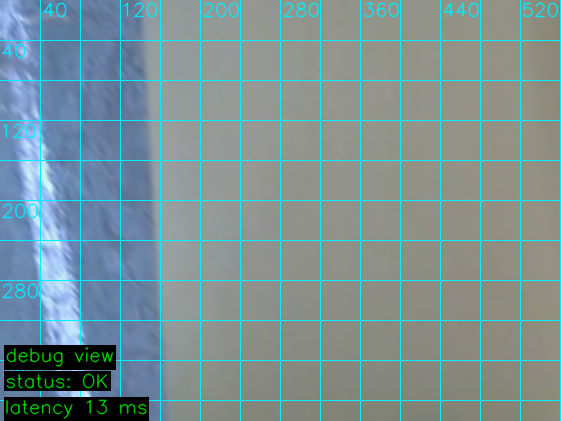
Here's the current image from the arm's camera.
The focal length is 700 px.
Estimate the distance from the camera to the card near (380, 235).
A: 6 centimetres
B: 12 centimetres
A
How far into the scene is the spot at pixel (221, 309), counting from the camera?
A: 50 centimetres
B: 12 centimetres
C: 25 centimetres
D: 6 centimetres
D
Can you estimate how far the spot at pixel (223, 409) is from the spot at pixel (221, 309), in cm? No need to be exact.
1 centimetre
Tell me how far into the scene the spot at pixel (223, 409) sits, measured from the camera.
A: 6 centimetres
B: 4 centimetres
A
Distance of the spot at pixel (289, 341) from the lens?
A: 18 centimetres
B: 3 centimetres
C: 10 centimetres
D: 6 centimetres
D
